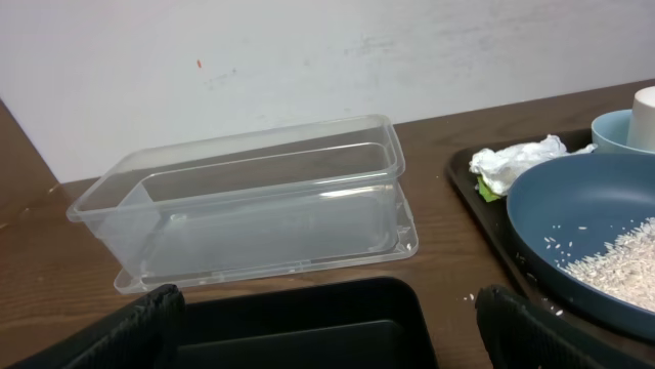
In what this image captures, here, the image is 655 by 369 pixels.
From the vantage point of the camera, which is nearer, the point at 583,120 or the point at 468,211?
the point at 468,211

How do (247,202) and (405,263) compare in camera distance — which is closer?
(247,202)

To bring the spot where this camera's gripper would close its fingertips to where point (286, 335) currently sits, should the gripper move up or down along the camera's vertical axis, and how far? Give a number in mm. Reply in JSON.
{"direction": "down", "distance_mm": 89}

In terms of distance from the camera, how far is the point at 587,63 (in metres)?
0.571

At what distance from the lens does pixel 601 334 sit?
22.4 cm

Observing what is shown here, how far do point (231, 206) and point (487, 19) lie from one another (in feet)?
1.650

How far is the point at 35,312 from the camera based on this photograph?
0.351 meters

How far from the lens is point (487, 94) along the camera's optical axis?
590 millimetres

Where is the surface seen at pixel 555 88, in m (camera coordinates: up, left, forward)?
(0.173, -0.404, 0.591)

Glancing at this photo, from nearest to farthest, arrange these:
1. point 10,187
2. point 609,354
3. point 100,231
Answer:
1. point 609,354
2. point 100,231
3. point 10,187

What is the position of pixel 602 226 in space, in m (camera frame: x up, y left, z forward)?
(-0.038, -0.254, 0.307)

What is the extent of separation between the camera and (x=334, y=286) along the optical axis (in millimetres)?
256

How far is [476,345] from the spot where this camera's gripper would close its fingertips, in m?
0.199

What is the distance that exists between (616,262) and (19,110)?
2.784 feet

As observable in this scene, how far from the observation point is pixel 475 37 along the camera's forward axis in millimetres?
541

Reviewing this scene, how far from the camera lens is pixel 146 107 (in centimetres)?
57.4

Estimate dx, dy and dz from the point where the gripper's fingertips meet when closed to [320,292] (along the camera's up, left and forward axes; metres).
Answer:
(-0.050, 0.006, 0.163)

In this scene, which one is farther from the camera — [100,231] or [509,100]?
[509,100]

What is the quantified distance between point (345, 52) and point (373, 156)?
239 mm

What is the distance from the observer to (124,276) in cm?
35.8

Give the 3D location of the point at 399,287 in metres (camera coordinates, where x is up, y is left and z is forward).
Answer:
(-0.076, -0.052, 0.246)

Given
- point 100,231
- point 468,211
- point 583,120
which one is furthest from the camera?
point 583,120

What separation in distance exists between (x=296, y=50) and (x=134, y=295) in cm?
41.4

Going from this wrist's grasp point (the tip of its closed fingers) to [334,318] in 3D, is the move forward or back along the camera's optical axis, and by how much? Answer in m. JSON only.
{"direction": "forward", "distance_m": 0.173}

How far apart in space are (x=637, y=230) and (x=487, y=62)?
0.365m

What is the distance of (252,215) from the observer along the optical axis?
30.9cm

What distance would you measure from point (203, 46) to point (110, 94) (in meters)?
0.188
